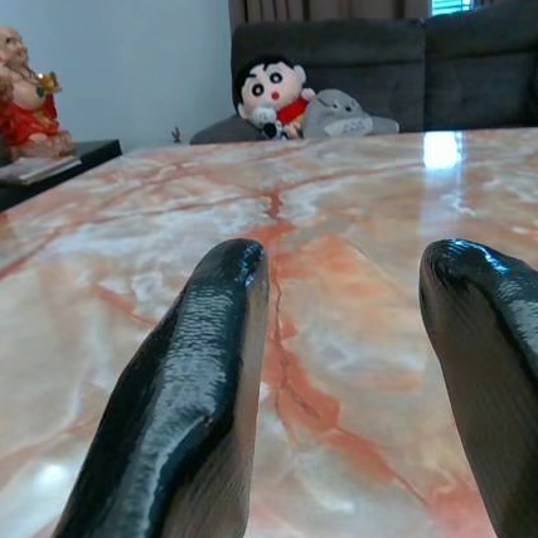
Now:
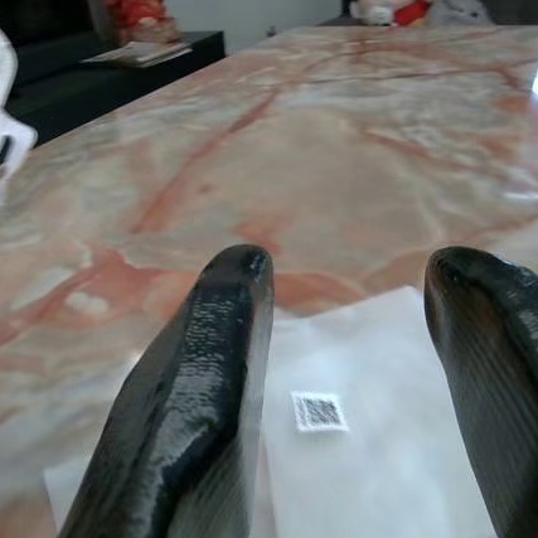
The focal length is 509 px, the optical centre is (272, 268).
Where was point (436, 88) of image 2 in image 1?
[204, 220]
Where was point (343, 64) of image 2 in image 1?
[143, 194]
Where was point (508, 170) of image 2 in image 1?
hidden
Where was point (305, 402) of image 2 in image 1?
out of view
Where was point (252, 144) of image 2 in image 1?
out of view
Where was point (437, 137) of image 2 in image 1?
[160, 283]
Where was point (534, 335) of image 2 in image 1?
on the gripper
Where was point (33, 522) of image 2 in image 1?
out of view
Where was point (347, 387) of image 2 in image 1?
out of view
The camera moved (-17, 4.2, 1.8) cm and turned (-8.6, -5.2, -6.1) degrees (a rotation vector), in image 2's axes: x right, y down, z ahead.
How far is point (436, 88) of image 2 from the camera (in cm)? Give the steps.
Match in image 1: (204, 220)
Lens distortion: small
With the camera's turn undone = (204, 220) rotated by (8.6, 5.2, 6.1) degrees = (259, 137)
Parallax in x = 259 − 436 = -177 px
Pixels from centre = 259 − 272 = -13 px
Depth = (focal length × move right − pixels from centre × move ahead) / parallax = (509 × (-17) − (-13) × 1.8) / (-177) = (-8653 − (-23.4)) / (-177) = -8629.6 / (-177) = 48.8 cm
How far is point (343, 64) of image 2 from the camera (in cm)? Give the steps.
Match in image 1: (143, 194)
Lens distortion: small
With the camera's turn undone = (143, 194) rotated by (8.6, 5.2, 6.1) degrees = (200, 105)
Parallax in x = 200 − 343 = -143 px
Pixels from centre = 200 − 272 = -72 px
Depth = (focal length × move right − pixels from centre × move ahead) / parallax = (509 × (-17) − (-72) × 1.8) / (-143) = (-8653 − (-129.6)) / (-143) = -8523.4 / (-143) = 59.6 cm
